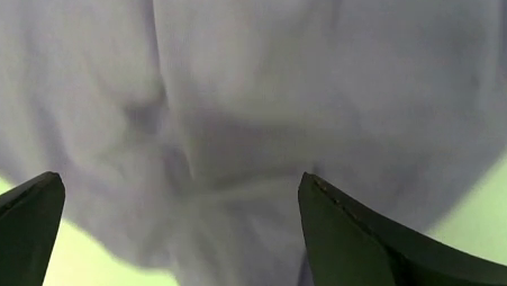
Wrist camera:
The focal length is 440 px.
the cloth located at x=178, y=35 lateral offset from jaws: Left: 0.3 centimeters.
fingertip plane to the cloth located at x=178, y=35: 7.0 centimeters.
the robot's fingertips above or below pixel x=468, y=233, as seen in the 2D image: Above.
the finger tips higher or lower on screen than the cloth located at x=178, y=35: Lower.
